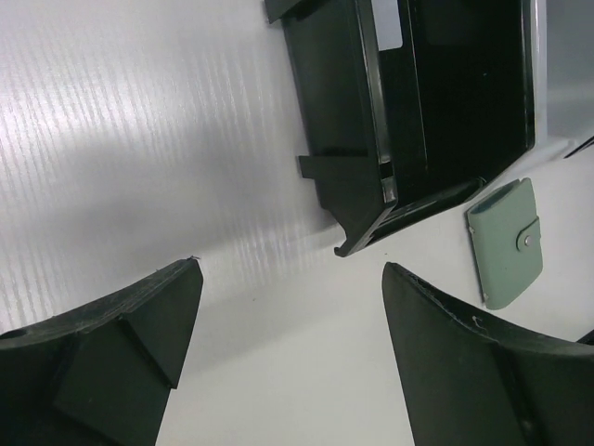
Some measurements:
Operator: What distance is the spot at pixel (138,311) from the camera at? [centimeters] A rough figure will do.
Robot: 10cm.
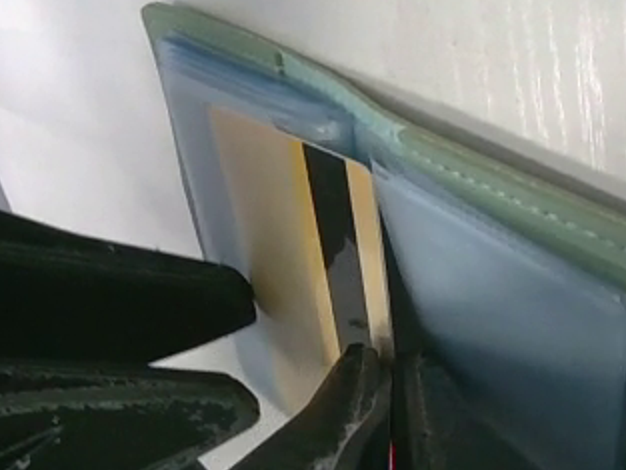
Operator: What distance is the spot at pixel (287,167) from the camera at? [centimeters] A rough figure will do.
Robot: 15cm.
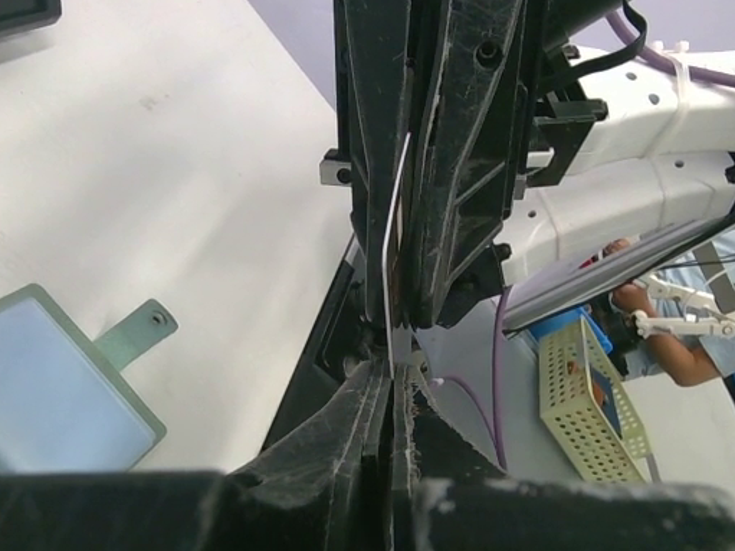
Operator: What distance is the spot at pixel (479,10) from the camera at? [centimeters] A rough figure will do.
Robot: 16cm.
